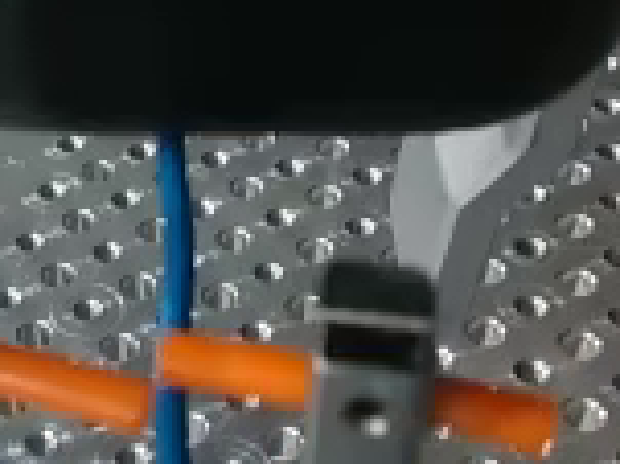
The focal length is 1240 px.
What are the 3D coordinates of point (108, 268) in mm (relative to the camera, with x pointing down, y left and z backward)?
(9, 48, -296)

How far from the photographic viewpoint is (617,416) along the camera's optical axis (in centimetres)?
27.4

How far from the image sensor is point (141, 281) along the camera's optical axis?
0.295 m

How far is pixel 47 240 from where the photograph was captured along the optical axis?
0.996ft

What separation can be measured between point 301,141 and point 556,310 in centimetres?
8.2

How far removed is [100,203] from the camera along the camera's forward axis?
315mm

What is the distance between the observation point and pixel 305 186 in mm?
324

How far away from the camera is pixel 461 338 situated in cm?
28.7

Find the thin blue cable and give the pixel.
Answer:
[174,260]

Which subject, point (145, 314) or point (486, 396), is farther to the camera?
point (145, 314)

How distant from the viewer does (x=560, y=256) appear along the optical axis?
30.9cm

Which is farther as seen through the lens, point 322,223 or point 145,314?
point 322,223

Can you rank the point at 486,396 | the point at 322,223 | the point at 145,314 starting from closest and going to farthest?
the point at 486,396
the point at 145,314
the point at 322,223

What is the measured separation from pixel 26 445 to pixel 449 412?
0.204 meters

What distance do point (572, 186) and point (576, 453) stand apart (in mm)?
85

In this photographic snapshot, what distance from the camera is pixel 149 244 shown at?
0.997 ft

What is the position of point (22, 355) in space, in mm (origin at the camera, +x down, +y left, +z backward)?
(7, 15, -65)
